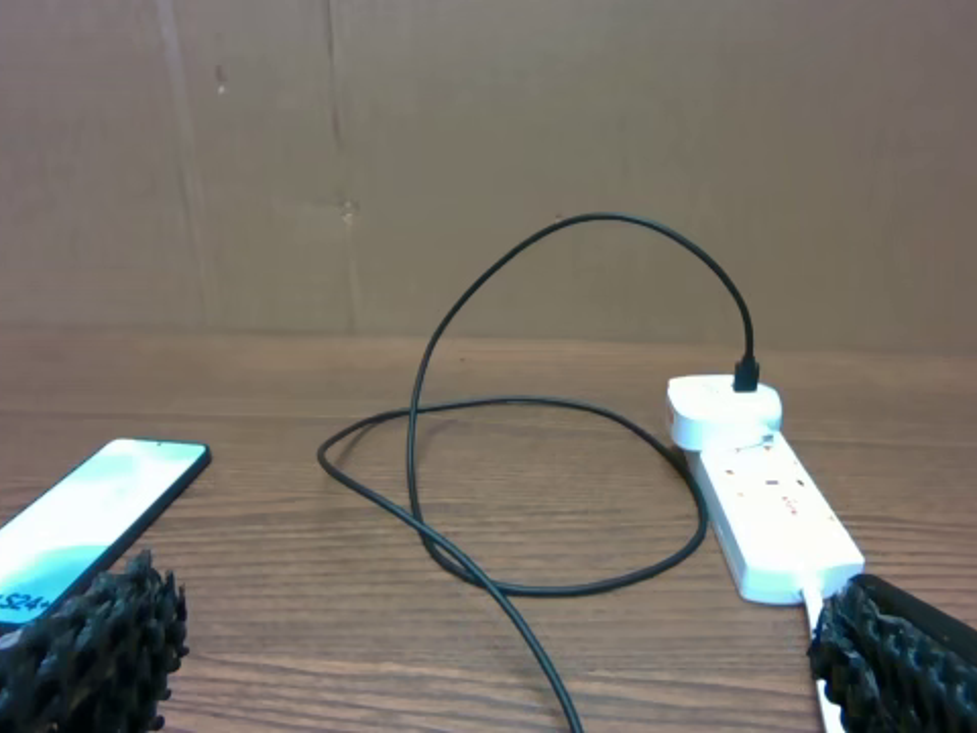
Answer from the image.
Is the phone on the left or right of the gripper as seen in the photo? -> left
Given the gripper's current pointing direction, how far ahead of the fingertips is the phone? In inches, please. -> 8.6 inches
